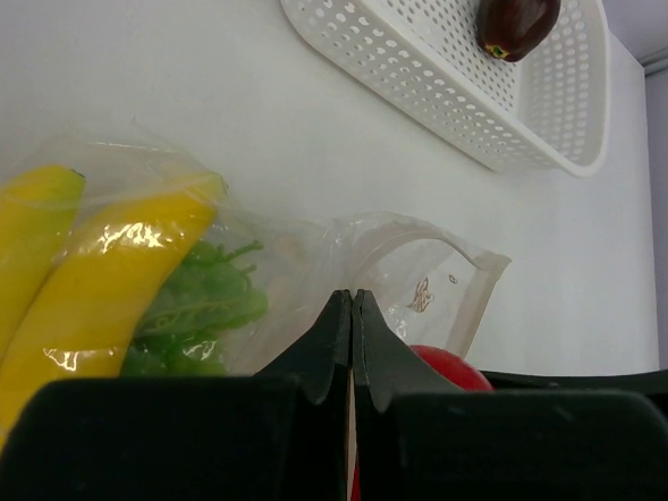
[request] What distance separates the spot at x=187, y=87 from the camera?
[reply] roughly 268 millimetres
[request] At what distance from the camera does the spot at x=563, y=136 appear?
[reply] roughly 432 millimetres
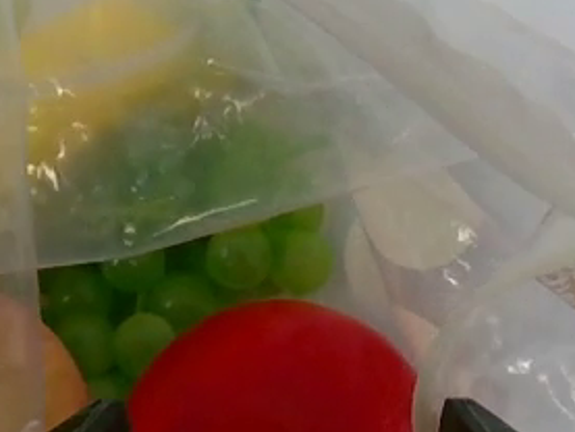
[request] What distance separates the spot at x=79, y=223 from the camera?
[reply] roughly 228 millimetres
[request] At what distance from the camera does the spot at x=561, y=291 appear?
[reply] roughly 225 millimetres
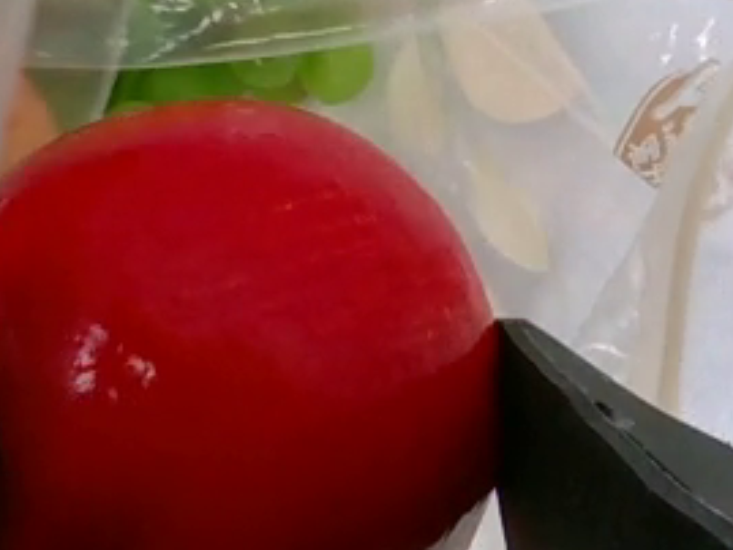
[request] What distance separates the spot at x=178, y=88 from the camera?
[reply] roughly 233 millimetres
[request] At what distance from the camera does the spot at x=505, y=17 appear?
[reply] roughly 266 millimetres
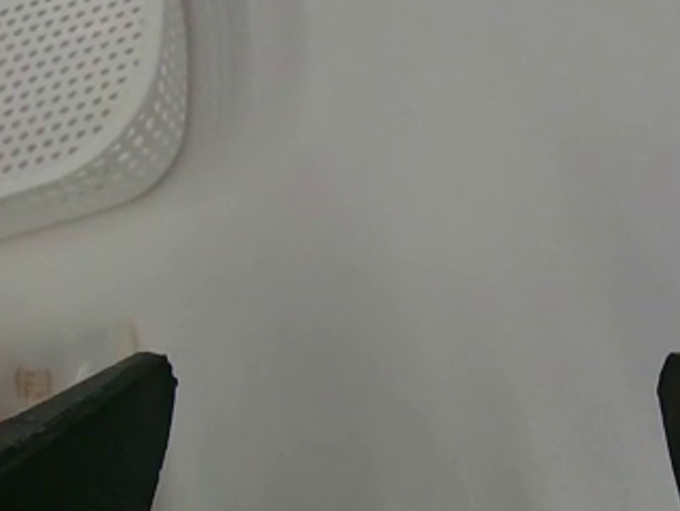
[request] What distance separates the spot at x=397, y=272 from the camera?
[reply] roughly 455 millimetres
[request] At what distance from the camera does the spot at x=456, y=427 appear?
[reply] roughly 416 millimetres
